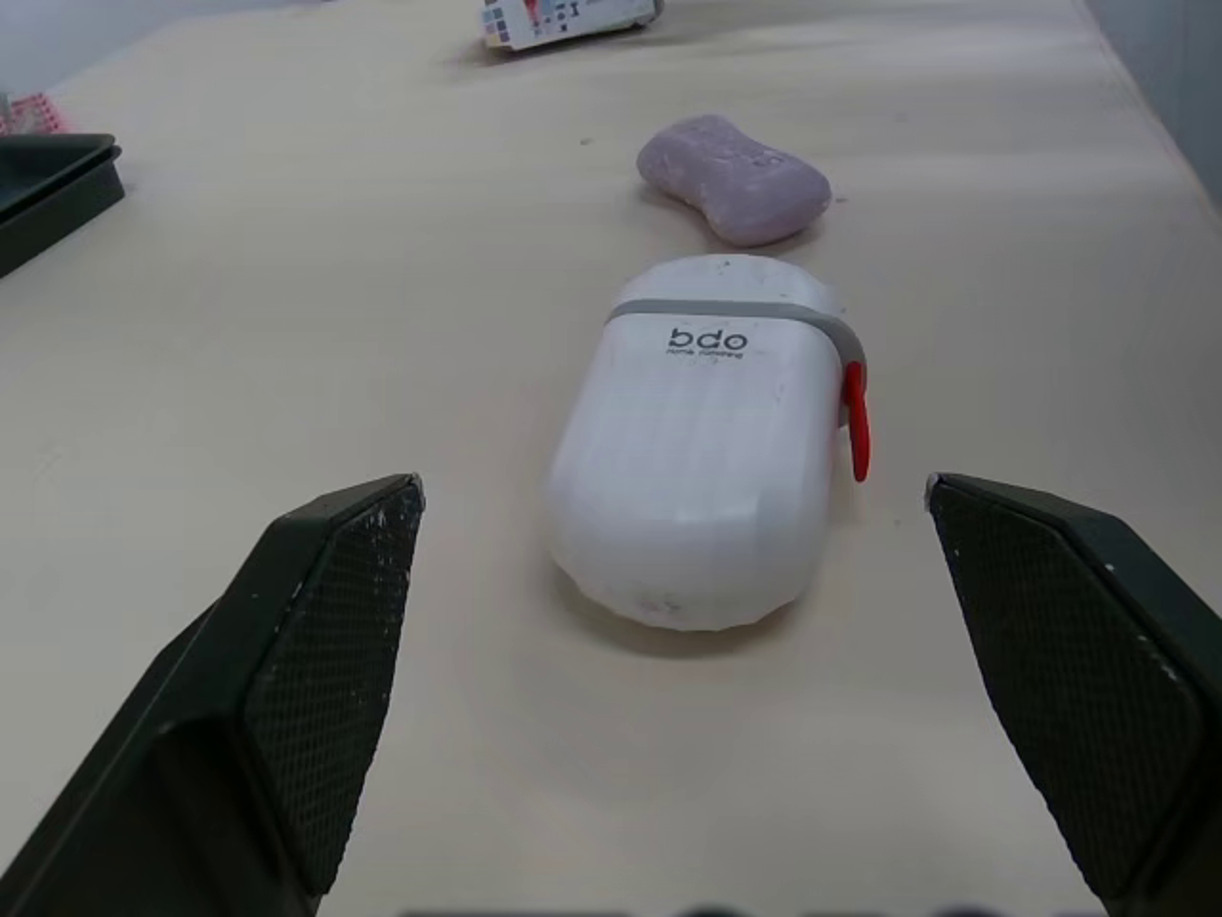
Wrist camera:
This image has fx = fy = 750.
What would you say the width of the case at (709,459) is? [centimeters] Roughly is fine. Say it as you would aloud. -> six centimetres
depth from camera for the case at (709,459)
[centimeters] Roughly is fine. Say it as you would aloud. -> fifteen centimetres
